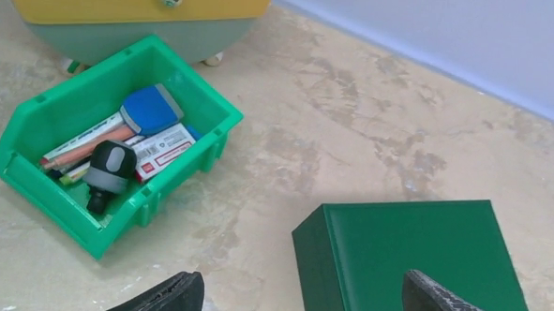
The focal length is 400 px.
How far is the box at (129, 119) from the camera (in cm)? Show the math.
Actual size: about 18.3 cm
Edge pixels: (45, 212), (183, 62)
Apparent size = sqrt((183 - 45)^2 + (212 - 62)^2) = 204 px
Distance from the camera = focal length * actual size / apparent size = 400 * 18.3 / 204 = 35.9 cm
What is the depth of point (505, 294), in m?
0.43
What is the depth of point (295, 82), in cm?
54.3
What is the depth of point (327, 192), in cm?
49.7
